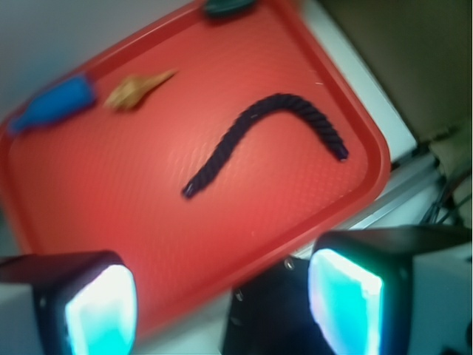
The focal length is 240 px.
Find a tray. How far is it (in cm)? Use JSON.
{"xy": [94, 181], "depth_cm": 28.8}
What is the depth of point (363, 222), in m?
0.265
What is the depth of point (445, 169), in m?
0.256
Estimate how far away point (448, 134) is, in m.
0.244
